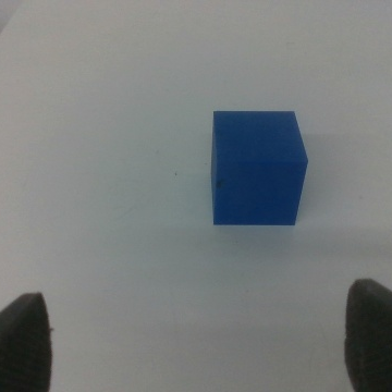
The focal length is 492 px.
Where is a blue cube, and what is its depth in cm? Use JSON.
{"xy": [258, 167], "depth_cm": 25.7}
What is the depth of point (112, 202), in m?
0.31
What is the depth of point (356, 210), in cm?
29.7
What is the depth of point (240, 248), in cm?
27.7
